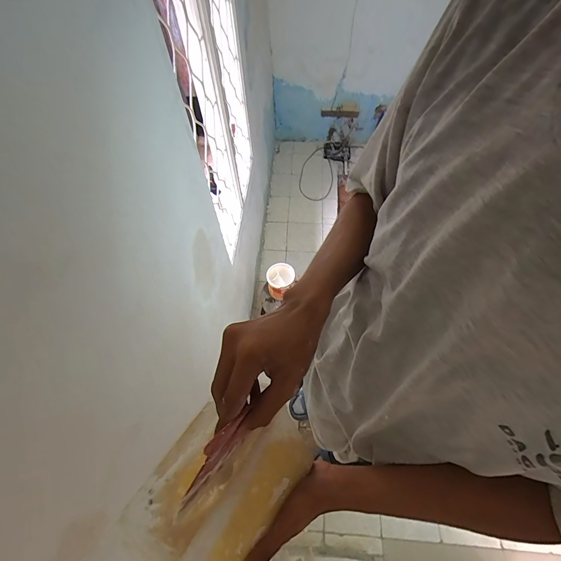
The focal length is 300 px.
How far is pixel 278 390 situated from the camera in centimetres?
27.7

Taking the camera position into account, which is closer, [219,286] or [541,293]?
[541,293]

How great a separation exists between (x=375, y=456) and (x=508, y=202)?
0.36 meters

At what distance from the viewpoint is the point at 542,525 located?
0.31m

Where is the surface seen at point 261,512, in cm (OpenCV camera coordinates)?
(-2.2, 25.8, 33.8)

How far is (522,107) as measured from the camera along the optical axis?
6.57 inches

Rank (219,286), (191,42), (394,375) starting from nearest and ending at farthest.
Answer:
(394,375), (191,42), (219,286)

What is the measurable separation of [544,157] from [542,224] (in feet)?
0.11

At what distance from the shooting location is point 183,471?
363 millimetres

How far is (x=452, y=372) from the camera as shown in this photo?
9.17 inches

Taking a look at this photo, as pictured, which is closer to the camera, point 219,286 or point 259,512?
point 259,512

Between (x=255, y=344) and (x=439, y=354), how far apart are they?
0.479ft

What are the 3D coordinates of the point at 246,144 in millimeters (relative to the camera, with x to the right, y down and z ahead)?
(-205, -826, 1850)

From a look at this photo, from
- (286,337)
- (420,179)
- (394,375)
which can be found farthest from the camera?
(394,375)

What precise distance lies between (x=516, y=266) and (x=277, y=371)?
7.56 inches

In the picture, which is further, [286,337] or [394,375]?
[394,375]

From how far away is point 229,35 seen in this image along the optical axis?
1.39 meters

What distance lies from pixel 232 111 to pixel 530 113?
1.61 meters

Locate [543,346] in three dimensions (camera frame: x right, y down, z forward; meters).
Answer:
(0.152, 0.038, 0.177)

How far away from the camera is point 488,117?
184mm

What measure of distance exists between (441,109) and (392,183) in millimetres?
111

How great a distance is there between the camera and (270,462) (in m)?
0.35

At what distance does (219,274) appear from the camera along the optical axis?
141.1cm
